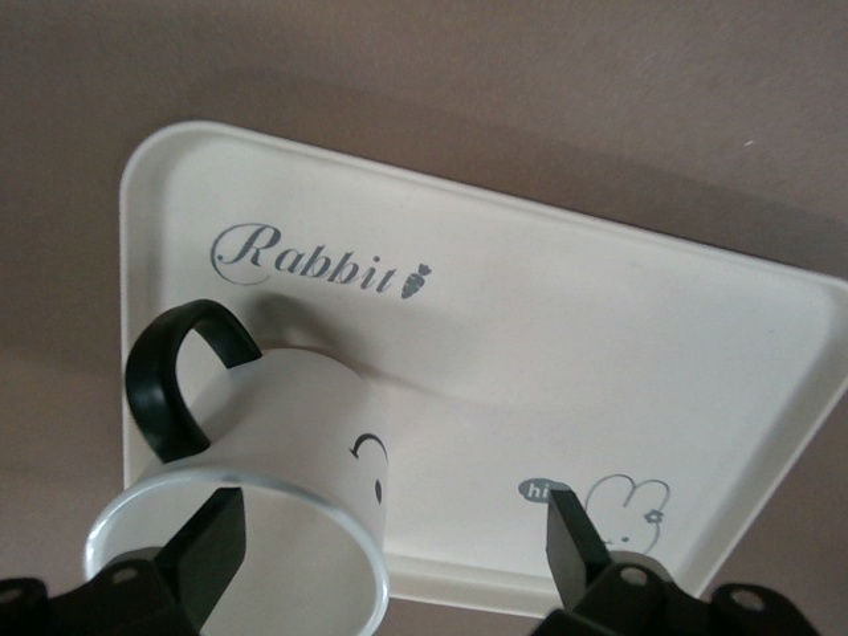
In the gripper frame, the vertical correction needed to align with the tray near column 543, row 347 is 4.6cm up.
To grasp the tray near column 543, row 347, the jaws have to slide right.
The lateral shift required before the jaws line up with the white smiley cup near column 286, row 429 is 3.5cm to the left.
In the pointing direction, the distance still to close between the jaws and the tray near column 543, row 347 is 6.3cm.
